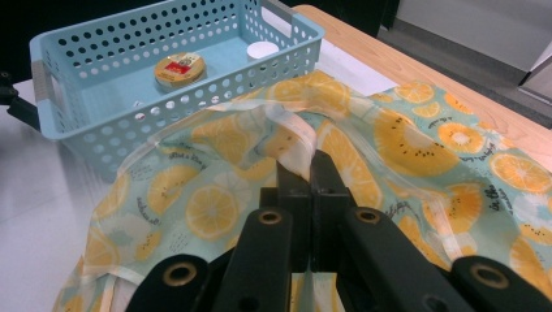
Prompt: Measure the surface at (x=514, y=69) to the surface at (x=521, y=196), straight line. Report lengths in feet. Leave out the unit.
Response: 4.8

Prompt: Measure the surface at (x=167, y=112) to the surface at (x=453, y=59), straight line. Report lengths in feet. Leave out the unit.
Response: 5.6

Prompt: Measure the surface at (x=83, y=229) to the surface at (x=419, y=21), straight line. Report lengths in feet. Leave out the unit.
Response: 6.1

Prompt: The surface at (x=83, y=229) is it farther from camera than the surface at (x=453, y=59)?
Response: no

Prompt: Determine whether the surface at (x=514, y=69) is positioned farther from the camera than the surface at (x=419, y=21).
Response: no

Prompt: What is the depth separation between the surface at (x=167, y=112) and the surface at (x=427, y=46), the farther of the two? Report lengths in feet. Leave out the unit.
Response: 4.4

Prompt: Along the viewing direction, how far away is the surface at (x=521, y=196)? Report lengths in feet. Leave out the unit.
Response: 0.9

